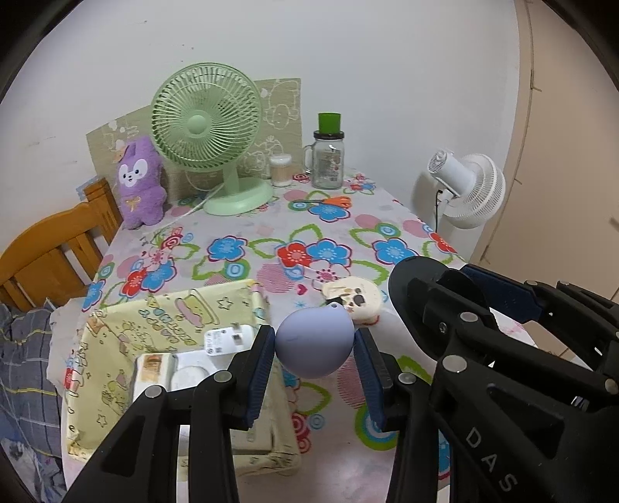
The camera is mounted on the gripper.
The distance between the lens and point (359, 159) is 67 cm.
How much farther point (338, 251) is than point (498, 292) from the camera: 28 cm.
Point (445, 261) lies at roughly 36 cm from the camera.
